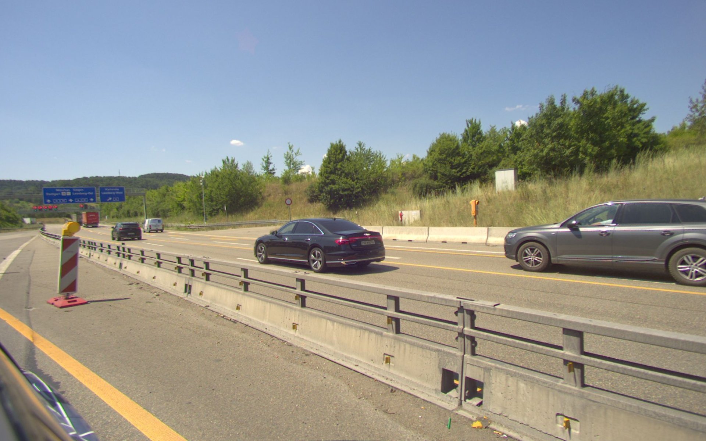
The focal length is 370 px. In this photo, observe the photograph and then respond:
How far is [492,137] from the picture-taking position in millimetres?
42057

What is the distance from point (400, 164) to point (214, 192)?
30266mm

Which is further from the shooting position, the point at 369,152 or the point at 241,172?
the point at 241,172

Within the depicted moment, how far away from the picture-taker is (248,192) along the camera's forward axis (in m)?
58.5

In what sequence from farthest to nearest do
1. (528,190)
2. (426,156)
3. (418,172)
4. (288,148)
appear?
(288,148) → (418,172) → (426,156) → (528,190)

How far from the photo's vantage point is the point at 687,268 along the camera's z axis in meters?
7.12

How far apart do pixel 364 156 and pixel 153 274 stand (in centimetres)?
4550

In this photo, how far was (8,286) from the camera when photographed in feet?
29.4

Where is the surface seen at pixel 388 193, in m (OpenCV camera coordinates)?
(5.32, -3.27, 47.22)

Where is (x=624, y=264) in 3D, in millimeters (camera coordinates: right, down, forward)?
(5919, 931, 7852)

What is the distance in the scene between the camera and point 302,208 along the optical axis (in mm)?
54616

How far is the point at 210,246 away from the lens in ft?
68.8

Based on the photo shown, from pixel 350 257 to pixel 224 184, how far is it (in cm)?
5186

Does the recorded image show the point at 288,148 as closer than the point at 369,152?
No

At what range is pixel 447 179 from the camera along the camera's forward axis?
41.1 meters

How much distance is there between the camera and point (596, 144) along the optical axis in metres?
20.3

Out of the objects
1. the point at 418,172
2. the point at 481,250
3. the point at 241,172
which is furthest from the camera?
the point at 241,172

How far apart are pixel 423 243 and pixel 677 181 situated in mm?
15337

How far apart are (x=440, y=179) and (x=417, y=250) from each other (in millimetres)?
35143

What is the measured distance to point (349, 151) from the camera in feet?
169

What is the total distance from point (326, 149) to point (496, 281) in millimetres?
45882

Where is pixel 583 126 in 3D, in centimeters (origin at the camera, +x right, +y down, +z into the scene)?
(1366, -519, 2120)

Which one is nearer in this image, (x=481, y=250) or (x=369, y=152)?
(x=481, y=250)
